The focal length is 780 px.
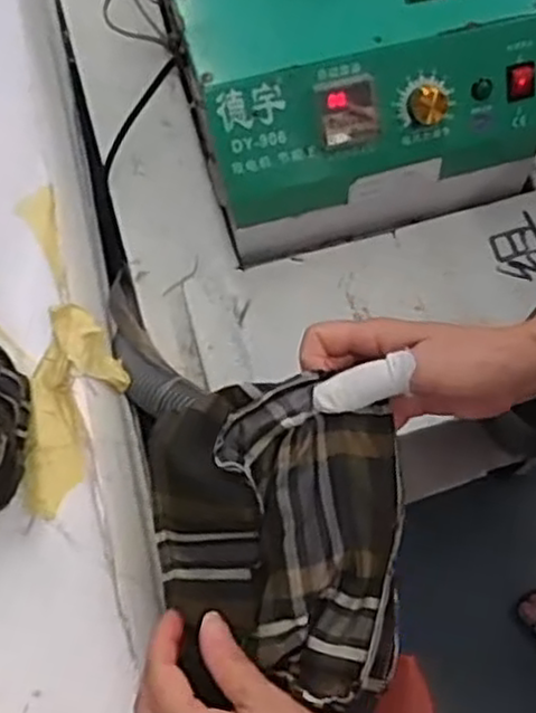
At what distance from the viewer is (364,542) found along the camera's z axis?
16.71 inches

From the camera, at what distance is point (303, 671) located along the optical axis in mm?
416

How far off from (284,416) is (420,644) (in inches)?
37.85

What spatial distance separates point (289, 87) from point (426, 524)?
89.5cm

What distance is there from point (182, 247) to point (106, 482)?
30.6cm

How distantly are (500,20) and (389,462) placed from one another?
1.374 ft

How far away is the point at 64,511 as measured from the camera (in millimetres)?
534

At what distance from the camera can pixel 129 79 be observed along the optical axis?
34.36 inches

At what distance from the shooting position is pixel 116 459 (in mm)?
567

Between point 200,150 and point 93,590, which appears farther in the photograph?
point 200,150

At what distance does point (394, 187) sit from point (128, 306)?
0.899ft

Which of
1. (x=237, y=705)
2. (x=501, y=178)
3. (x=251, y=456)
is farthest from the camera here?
(x=501, y=178)

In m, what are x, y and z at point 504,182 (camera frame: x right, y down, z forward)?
(0.247, -0.182, 0.798)

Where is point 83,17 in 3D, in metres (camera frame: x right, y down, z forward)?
(-0.213, -0.398, 0.945)

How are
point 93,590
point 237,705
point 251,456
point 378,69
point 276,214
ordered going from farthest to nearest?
1. point 276,214
2. point 378,69
3. point 93,590
4. point 251,456
5. point 237,705

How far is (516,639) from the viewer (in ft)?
4.050

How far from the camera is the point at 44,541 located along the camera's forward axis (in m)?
0.538

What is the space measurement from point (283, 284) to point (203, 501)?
364 mm

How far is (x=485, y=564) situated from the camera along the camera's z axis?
1.294 metres

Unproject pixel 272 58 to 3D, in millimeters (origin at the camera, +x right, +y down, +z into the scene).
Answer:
(5, -245, 647)

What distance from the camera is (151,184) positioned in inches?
32.27

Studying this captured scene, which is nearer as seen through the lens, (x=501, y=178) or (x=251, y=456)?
(x=251, y=456)
